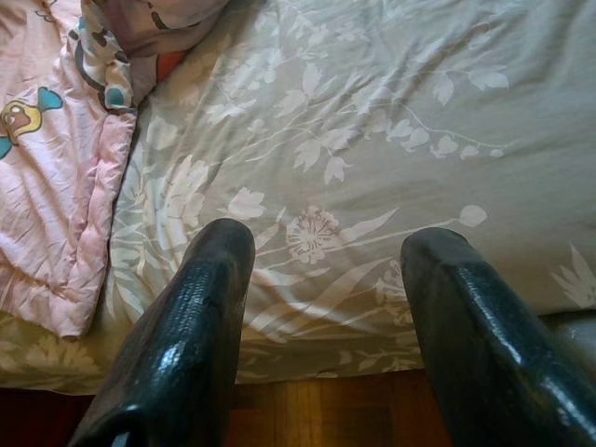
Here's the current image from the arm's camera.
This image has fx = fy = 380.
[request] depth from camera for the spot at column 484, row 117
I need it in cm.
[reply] The camera is 34.8 centimeters from the spot at column 484, row 117.
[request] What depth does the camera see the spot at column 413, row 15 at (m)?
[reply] The depth is 0.425 meters.
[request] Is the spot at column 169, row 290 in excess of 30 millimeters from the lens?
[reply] Yep
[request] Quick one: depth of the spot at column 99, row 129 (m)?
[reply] The depth is 0.484 meters.
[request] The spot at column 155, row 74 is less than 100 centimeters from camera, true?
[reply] Yep
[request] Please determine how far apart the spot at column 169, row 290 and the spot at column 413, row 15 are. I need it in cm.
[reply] 46.4 centimeters or so.
